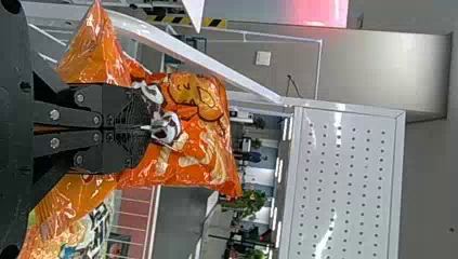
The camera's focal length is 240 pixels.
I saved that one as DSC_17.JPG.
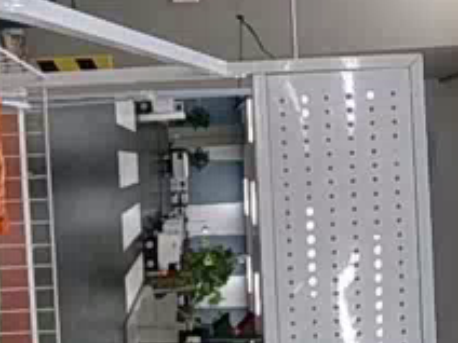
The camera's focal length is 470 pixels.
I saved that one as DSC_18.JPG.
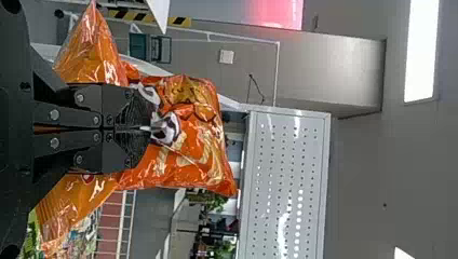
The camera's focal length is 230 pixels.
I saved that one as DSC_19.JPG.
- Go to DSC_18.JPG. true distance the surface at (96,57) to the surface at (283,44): 34.7 inches.
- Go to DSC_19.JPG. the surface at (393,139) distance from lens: 79.3 inches.
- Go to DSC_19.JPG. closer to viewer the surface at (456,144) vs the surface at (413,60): The surface at (456,144).
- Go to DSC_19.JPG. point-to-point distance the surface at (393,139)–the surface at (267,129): 78.3 inches.
